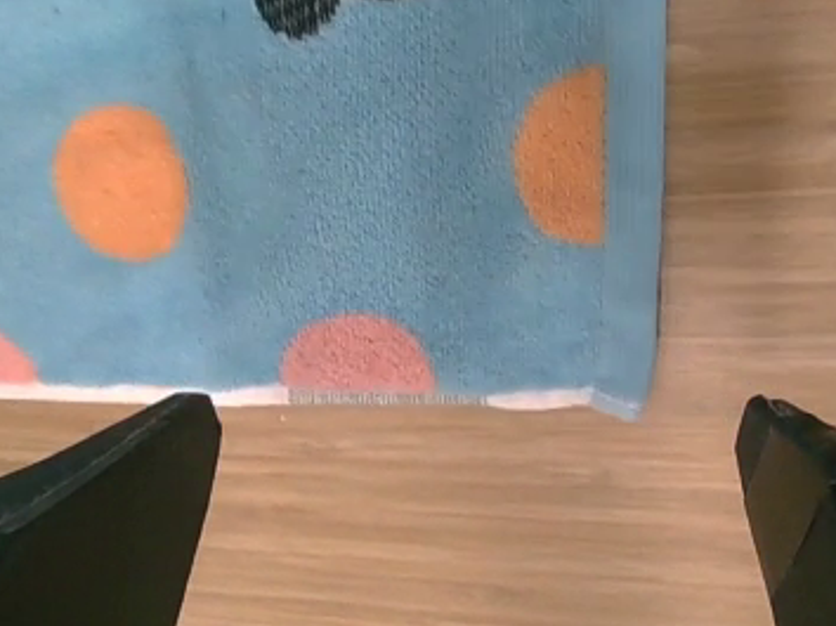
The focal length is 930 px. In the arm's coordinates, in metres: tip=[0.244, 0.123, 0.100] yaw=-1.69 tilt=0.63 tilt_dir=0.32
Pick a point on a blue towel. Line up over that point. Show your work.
Blue towel: pixel (227, 72)
Where the gripper would land: (583, 278)
Offset right in the picture: about -0.095 m
Offset up in the picture: about 0.047 m
Picture right, in the arm's axes = (cos(yaw), sin(yaw)) = (cos(-1.69), sin(-1.69)) = (-0.119, -0.993)
Picture up, in the arm's axes = (-sin(yaw), cos(yaw)) = (0.993, -0.119)
Move = offset right * picture right + offset up * picture up = -0.095 * (-0.119, -0.993) + 0.047 * (0.993, -0.119) = (0.058, 0.089) m
Target = tip + move = (0.244, 0.123) + (0.058, 0.089) = (0.302, 0.212) m
Length of the move = sqrt(0.058^2 + 0.089^2) = 0.106 m
Lined up before moving (within 0.02 m)? 0.106 >= 0.02, so no
